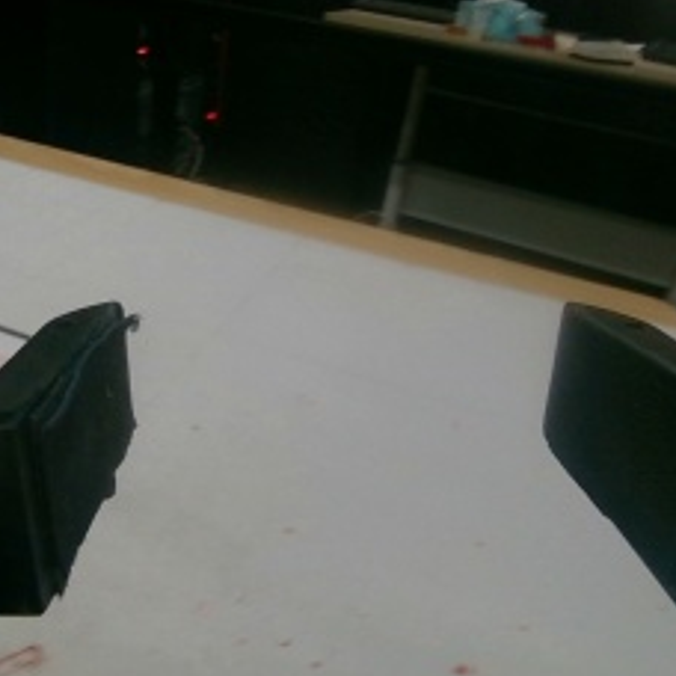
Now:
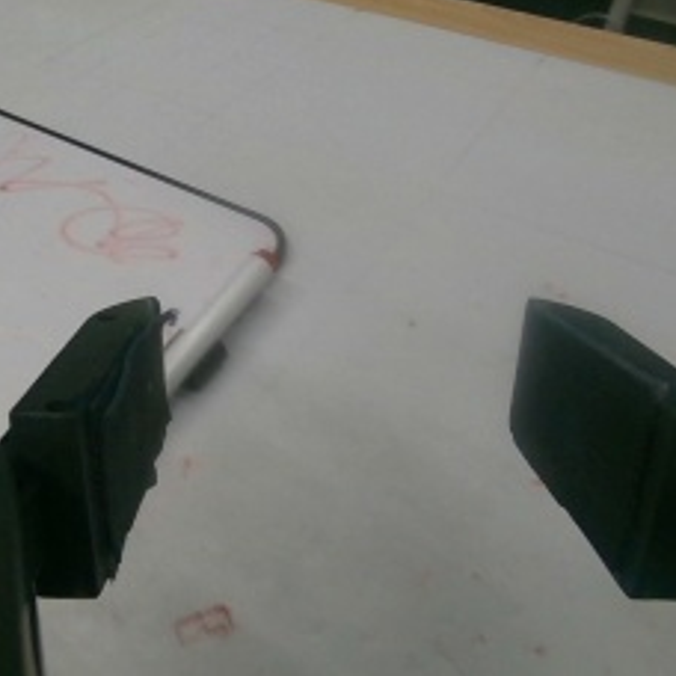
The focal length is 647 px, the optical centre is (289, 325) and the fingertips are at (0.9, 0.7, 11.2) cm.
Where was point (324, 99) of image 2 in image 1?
[132, 266]
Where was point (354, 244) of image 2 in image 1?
[152, 372]
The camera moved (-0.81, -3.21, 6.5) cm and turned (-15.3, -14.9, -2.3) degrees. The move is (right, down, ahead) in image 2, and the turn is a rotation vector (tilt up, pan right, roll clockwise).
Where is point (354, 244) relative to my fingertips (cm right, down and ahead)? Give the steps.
Match in image 1: (152, 372)
Lens distortion: small
With the camera's turn undone = (152, 372) rotated by (15.3, 14.9, 2.3) degrees = (324, 195)
Shift in y = 195 - 244 = -49 px
Pixels from centre = 195 - 325 = -130 px
Depth = (focal length × move down - pixels from centre × move ahead) / shift = (647 × (-3.21) - (-130) × 6.5) / (-49) = (-2076.87 - (-845)) / (-49) = -1231.87 / (-49) = 25.1 cm
Right of the camera = (x - centre x) × depth / focal length = (354 - 289) × 25.1 / 647 = 2.5 cm
Down from the camera = (y - centre y) × depth / focal length = (244 - 325) × 25.1 / 647 = -3.1 cm
Offset = (right, down, depth) - fingertips = (2.5, -3.1, 25.1) - (0.9, 0.7, 11.2) = (1.6, -3.8, 13.9) cm
Would the fingertips close on that exact spot? no
